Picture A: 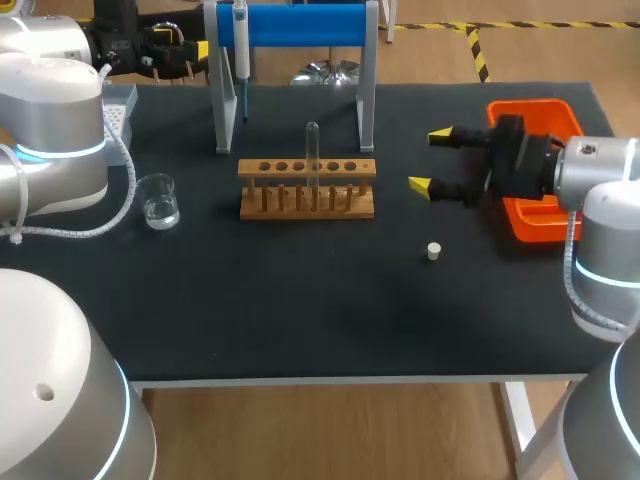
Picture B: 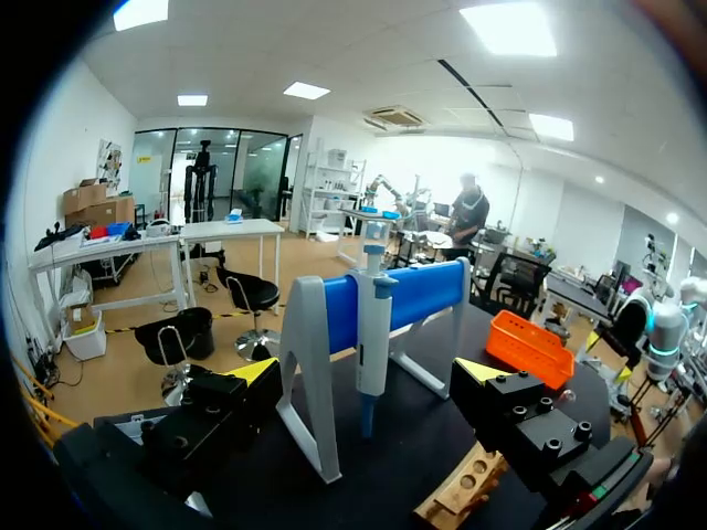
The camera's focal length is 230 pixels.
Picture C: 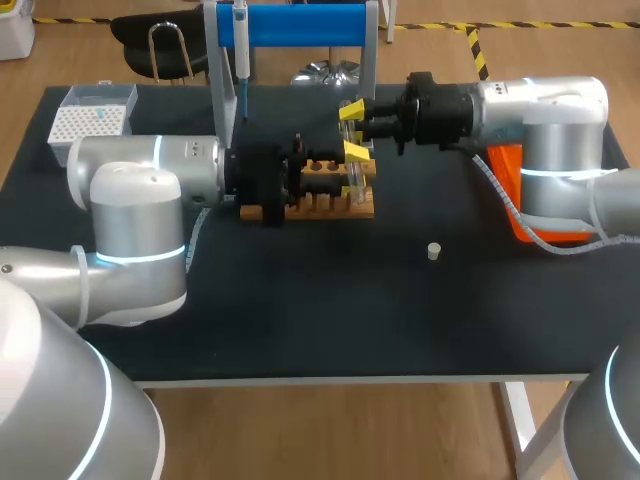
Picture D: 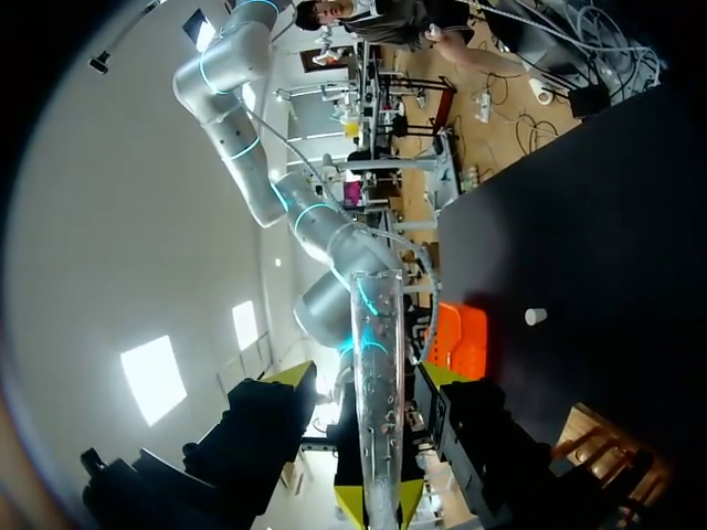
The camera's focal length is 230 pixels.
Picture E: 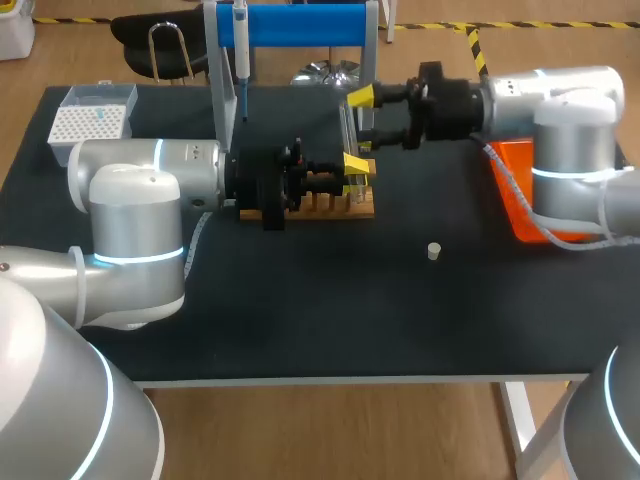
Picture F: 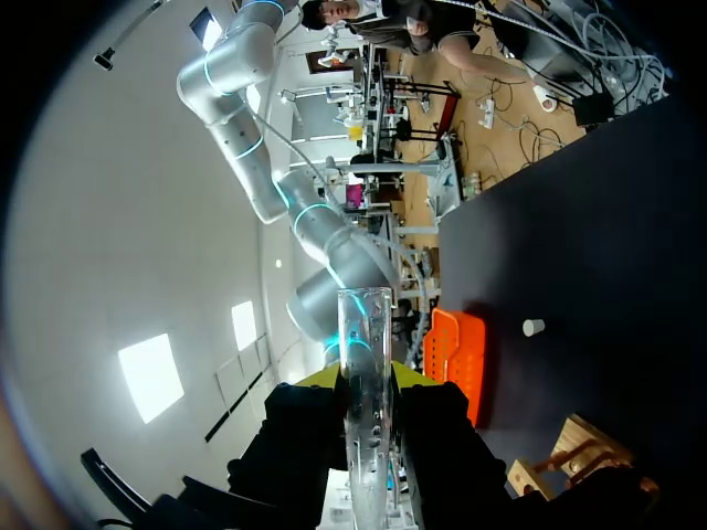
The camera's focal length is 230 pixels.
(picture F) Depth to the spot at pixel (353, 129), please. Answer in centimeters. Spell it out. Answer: Three hundred eighty centimetres.
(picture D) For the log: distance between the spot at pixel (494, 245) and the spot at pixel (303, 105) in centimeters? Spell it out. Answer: Six hundred forty-eight centimetres.
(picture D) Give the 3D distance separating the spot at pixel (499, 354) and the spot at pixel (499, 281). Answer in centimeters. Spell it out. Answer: Thirteen centimetres.
